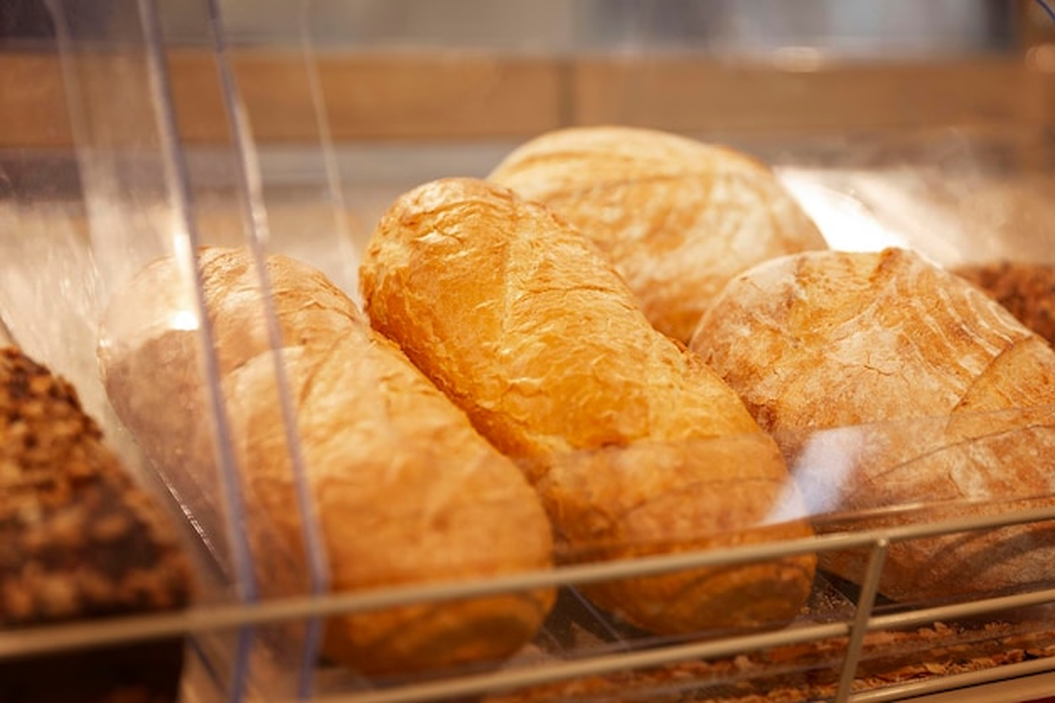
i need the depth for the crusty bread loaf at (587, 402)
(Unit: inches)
Maybe 28.1 in.
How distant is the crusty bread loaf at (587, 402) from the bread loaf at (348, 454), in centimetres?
Approximately 12.2 cm.
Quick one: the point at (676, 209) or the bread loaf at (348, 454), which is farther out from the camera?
That would be the point at (676, 209).
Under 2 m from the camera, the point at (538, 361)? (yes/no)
Yes.
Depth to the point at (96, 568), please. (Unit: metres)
About 0.569 m.
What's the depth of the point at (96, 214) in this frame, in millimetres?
The camera is 789 mm from the point at (96, 214).
